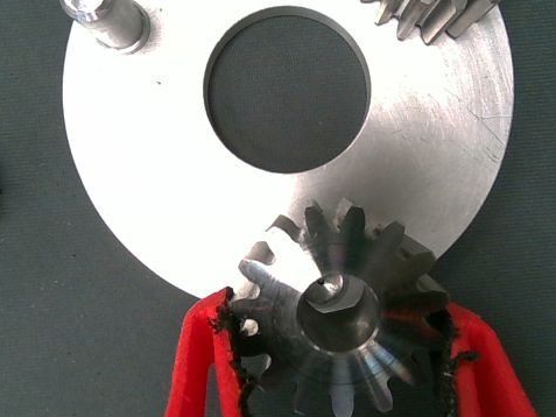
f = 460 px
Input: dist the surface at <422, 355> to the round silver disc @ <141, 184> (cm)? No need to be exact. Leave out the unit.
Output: 9
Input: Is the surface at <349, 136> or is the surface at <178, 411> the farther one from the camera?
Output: surface at <349, 136>
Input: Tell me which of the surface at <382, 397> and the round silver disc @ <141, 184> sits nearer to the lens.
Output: surface at <382, 397>
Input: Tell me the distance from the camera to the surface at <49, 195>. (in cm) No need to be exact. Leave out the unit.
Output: 15
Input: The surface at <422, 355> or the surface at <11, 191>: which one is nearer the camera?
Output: surface at <422, 355>
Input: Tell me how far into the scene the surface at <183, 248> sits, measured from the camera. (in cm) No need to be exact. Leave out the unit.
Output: 14
